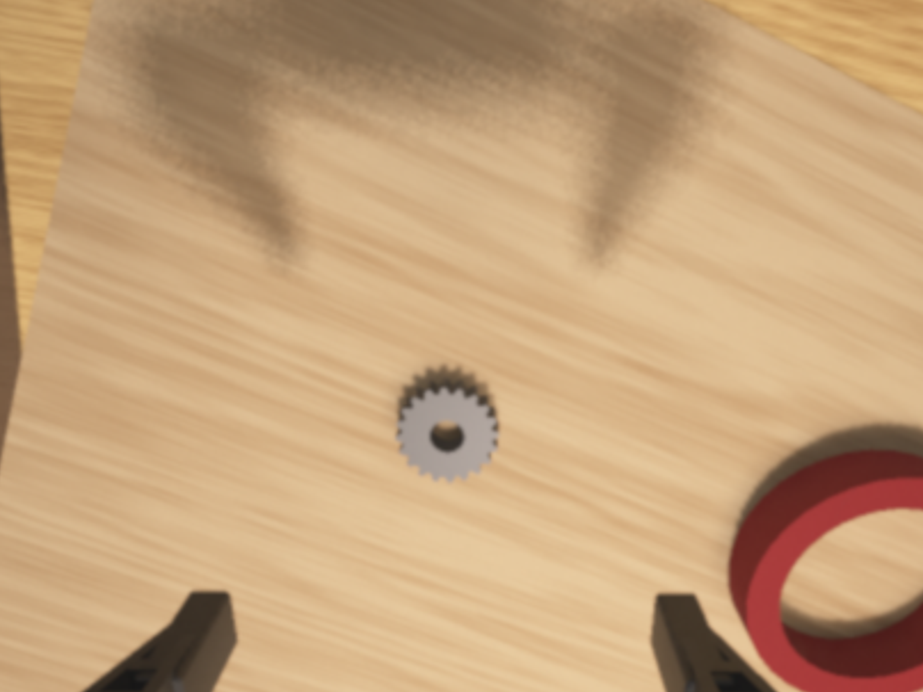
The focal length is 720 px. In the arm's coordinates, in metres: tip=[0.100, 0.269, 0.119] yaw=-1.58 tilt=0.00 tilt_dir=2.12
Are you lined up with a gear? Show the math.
Gear: at (446, 451)
Where the gripper would land: (463, 421)
Gap right in the picture ≈ -0.006 m
Gap up in the picture ≈ -0.013 m
Picture right, in the arm's axes = (cos(yaw), sin(yaw)) = (cos(-1.58), sin(-1.58)) = (-0.009, -1.000)
Picture up, in the arm's axes = (-sin(yaw), cos(yaw)) = (1.000, -0.009)
Move = gap right × picture right + gap up × picture up = -0.006 × (-0.009, -1.000) + (-0.013) × (1.000, -0.009) = (-0.013, 0.006) m
New position = tip + move = (0.100, 0.269) + (-0.013, 0.006) = (0.087, 0.275) m
Length of the move = √((-0.013)² + 0.006²) = 0.014 m
Lined up (within 0.02 m)? 0.014 < 0.02, so yes
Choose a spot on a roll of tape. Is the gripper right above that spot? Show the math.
Roll of tape: at (910, 640)
Where the gripper would land: (463, 421)
Gap right in the picture ≈ 0.181 m
Gap up in the picture ≈ -0.095 m
Picture right, in the arm's axes = (cos(yaw), sin(yaw)) = (cos(-1.58), sin(-1.58)) = (-0.009, -1.000)
Picture up, in the arm's axes = (-sin(yaw), cos(yaw)) = (1.000, -0.009)
Move = gap right × picture right + gap up × picture up = 0.181 × (-0.009, -1.000) + (-0.095) × (1.000, -0.009) = (-0.097, -0.180) m
New position = tip + move = (0.100, 0.269) + (-0.097, -0.180) = (0.003, 0.089) m
Length of the move = √((-0.097)² + (-0.180)²) = 0.204 m
Lined up (within 0.02 m)? 0.204 ≥ 0.02, so no
